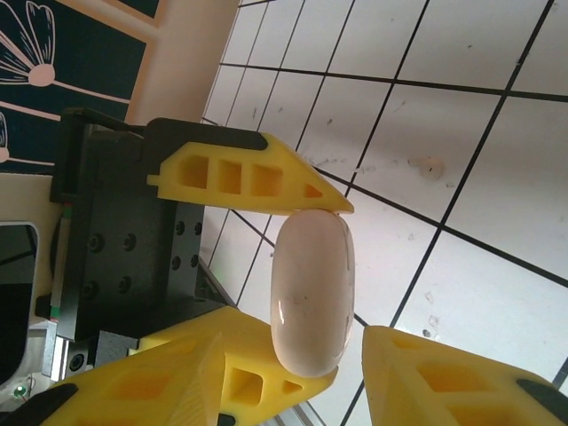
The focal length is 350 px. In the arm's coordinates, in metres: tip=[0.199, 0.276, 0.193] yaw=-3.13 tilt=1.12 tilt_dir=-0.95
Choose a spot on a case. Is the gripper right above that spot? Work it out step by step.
Case: at (312, 284)
Going straight down, the gripper lands at: (299, 346)
Error right in the image ≈ 0.006 m
Error up in the image ≈ 0.016 m
Image right, in the arm's axes = (cos(yaw), sin(yaw)) = (cos(-3.13), sin(-3.13)) = (-1.000, -0.012)
Image up, in the arm's axes = (-sin(yaw), cos(yaw)) = (0.012, -1.000)
Move = error right × image right + error up × image up = 0.006 × (-1.000, -0.012) + 0.016 × (0.012, -1.000) = (-0.006, -0.016) m
Goal = tip + move = (0.199, 0.276) + (-0.006, -0.016) = (0.193, 0.260) m
Distance to move = √((-0.006)² + (-0.016)²) = 0.017 m
Lined up (within 0.02 m)? 0.017 < 0.02, so yes
